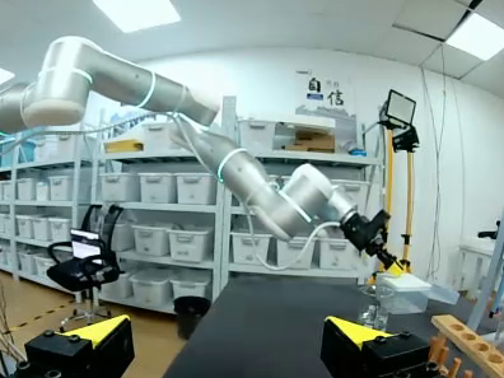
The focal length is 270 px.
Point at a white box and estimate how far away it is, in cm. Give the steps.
Pixel: (194, 186)
Endpoints: (177, 189), (215, 189)
Apparent size = 215 - 177 = 38 px
Actual size: about 29.3 cm
Distance = focal length * actual size / apparent size = 270 * 29.3 / 38 = 208.2 cm
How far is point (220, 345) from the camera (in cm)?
39.1
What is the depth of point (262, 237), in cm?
190.4
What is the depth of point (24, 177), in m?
2.61
